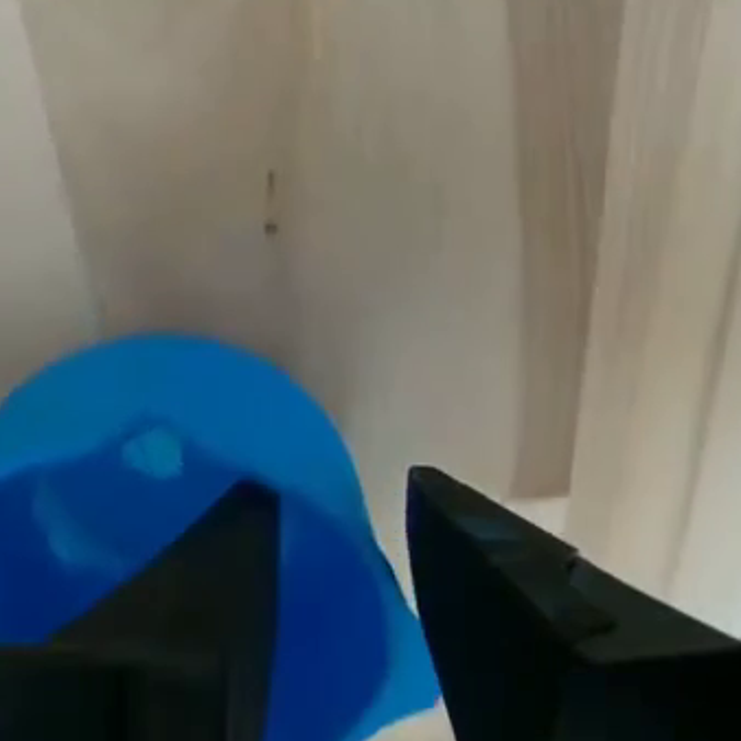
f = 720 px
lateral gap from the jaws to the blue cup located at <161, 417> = 31 mm left
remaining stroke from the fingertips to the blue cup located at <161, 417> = 11 mm
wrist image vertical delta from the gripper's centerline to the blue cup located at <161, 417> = 7 mm up
